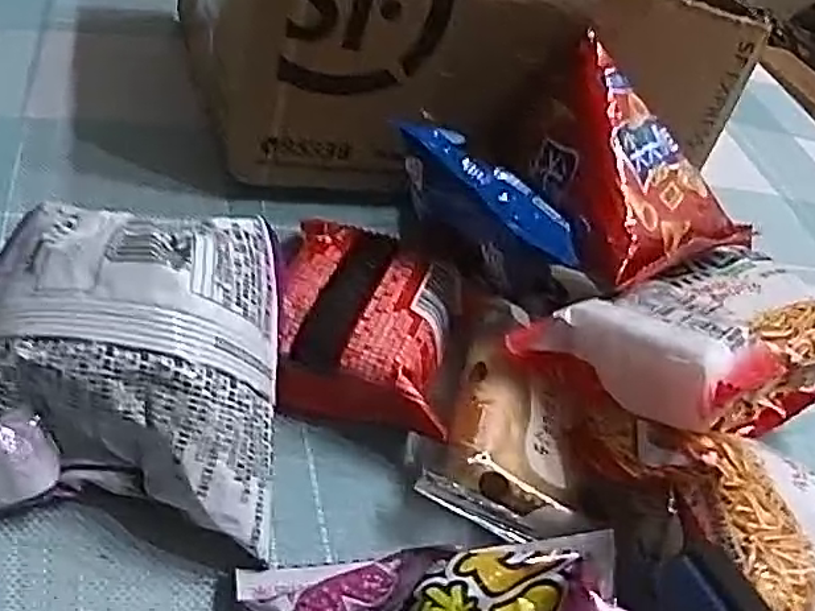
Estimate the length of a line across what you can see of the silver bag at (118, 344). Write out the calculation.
True size ≈ 6.5 cm
Edge pixels: (107, 491), (129, 213)
Apparent size = √((129 − 107)² + (491 − 213)²) = 279 px
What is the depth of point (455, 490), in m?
0.20
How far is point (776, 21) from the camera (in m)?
1.78
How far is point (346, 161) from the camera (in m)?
0.28
